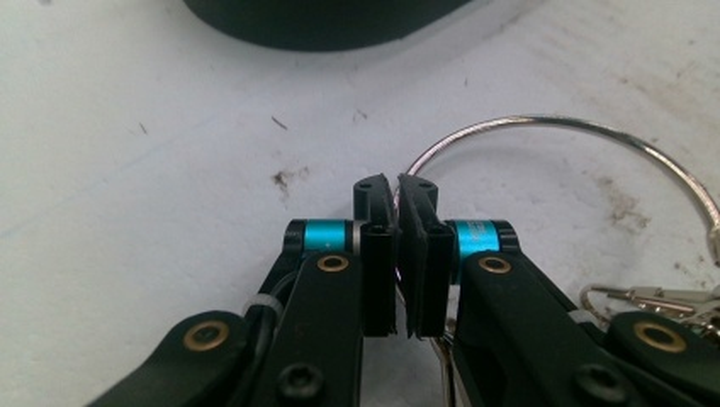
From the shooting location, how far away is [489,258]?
0.246ft

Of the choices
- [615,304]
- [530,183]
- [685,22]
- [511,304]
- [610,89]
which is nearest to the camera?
[511,304]

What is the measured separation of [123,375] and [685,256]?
0.171 metres

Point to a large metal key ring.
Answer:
(544, 128)

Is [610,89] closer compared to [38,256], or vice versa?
[38,256]

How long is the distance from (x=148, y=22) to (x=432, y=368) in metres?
0.186

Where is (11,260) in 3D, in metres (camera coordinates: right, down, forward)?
(-0.108, 0.018, 0.113)

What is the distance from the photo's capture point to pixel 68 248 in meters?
0.115

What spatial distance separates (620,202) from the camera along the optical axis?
0.126 meters

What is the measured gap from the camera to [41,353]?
0.328ft

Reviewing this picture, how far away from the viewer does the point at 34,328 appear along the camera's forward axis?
10.3 centimetres

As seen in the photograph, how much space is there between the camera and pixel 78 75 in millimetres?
151

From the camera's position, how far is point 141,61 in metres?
0.155

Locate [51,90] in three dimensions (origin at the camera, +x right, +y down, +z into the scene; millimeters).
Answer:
(-124, -45, 147)

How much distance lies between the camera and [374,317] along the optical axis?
83 mm

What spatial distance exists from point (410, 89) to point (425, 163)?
0.037 meters

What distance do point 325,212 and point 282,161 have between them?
0.026 m

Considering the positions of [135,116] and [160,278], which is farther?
[135,116]
